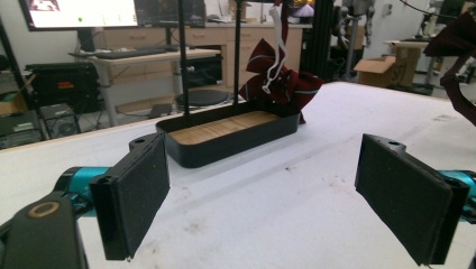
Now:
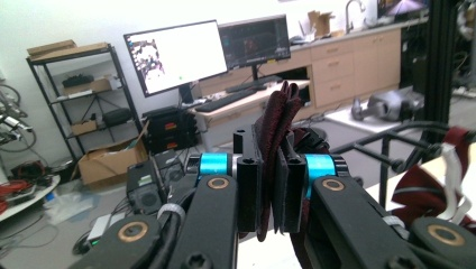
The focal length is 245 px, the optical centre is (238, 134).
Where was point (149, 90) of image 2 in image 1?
[36, 23]
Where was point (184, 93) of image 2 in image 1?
[84, 39]
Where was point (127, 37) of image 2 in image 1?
out of view
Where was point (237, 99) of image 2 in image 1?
[146, 53]
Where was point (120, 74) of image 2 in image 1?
out of view
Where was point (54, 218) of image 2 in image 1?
out of view
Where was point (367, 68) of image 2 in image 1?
hidden
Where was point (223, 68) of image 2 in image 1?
[134, 23]
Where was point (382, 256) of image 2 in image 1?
on the gripper
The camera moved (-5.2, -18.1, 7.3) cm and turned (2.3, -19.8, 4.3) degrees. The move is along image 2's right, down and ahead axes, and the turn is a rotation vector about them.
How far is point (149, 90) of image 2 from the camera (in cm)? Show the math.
Match in image 1: (36, 23)
Lens distortion: small
Corrected for the turn = (36, 23) rotated by (-2.3, 19.8, -4.3) degrees = (146, 63)
Disparity in y = 63 − 90 = -27 px
Pixels from centre = 63 − 134 = -71 px
Depth = (focal length × move down − pixels from centre × move ahead) / disparity = (245 × (-18.1) − (-71) × 7.3) / (-27) = (-4434.5 − (-518.3)) / (-27) = -3916.2 / (-27) = 145.0 cm
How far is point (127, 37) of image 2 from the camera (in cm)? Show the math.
Match in image 1: out of view, so can't triangulate
Depth by eye ≈ 133.6 cm
